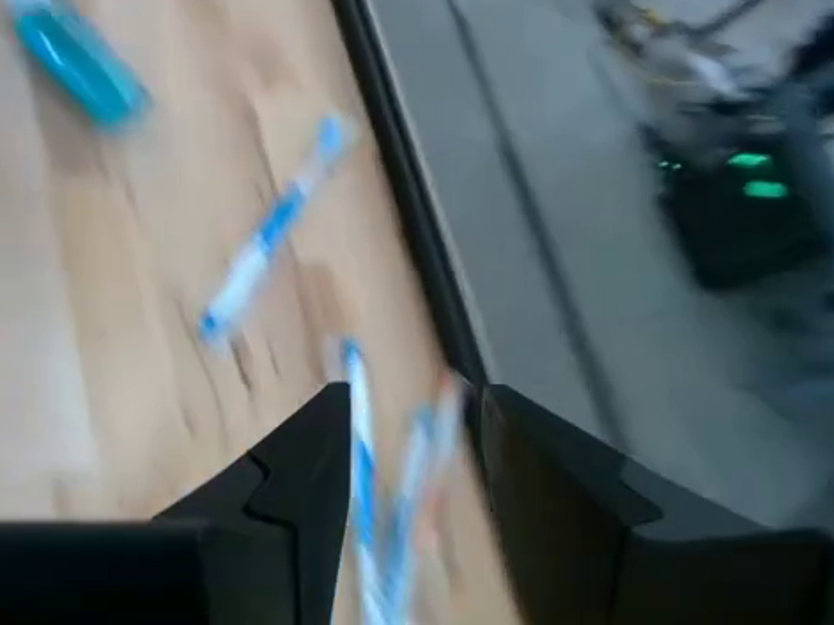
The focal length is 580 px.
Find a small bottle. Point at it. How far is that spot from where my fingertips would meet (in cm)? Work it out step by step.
Where the fingertips would meet: pixel (418, 406), depth ≈ 10.9 cm
Small bottle: pixel (62, 39), depth ≈ 30.2 cm
Ahead = object depth − fingertip depth = 30.2 − 10.9 = 19.3 cm
Right of the fingertips ≈ -16.9 cm
Down from the fingertips ≈ -16.1 cm
Distance = √(ahead² + right² + down²) = √(19.3² + (-16.9)² + (-16.1)²) = 30.3 cm
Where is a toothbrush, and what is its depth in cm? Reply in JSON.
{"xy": [227, 307], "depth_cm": 32.0}
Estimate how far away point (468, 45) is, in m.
2.209
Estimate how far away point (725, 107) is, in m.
3.141
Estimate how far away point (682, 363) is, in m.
2.324
